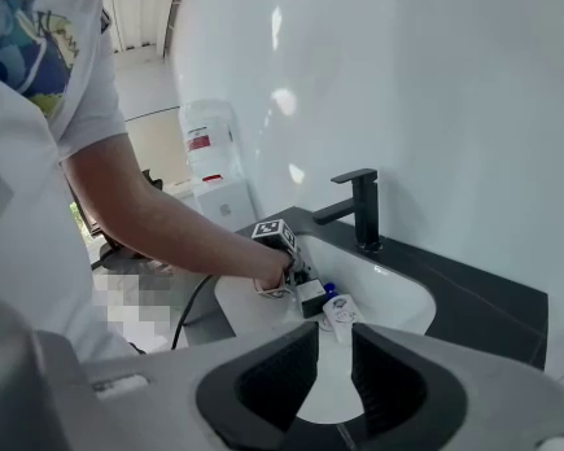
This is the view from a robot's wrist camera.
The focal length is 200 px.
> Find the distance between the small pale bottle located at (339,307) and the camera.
0.409 meters
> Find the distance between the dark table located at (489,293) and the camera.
0.209 meters
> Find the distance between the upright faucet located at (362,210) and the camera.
0.402 meters
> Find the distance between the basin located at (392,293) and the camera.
0.353 meters
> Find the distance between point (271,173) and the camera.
0.862 meters
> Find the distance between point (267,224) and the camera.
0.471 meters
